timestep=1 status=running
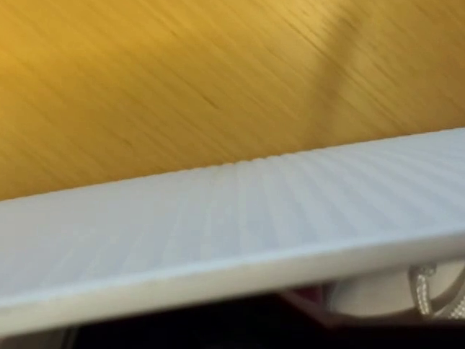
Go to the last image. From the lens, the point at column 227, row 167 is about 22.4 cm away.
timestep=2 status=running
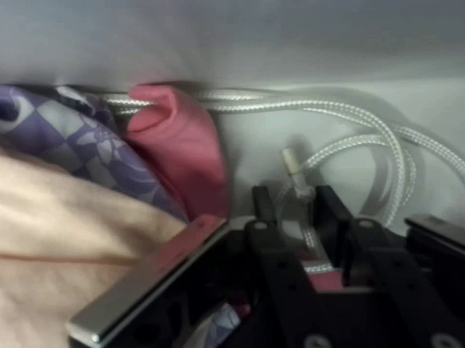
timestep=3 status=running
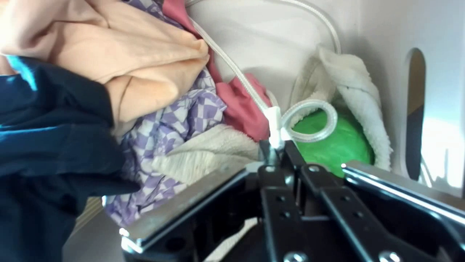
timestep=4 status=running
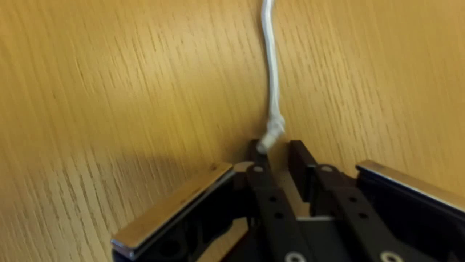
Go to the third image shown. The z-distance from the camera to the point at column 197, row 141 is 23.3 cm.
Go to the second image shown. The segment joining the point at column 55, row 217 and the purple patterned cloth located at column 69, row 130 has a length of 4.5 cm.
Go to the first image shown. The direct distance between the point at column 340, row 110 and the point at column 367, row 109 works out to 1.3 cm.
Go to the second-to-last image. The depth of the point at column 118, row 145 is 21.9 cm.
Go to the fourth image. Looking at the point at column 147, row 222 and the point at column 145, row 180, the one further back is the point at column 145, row 180.
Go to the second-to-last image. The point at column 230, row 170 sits 12.5 cm from the camera.
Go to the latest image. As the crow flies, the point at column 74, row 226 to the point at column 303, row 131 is 16.0 cm.
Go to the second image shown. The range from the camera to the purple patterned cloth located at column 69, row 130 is 15.5 cm.
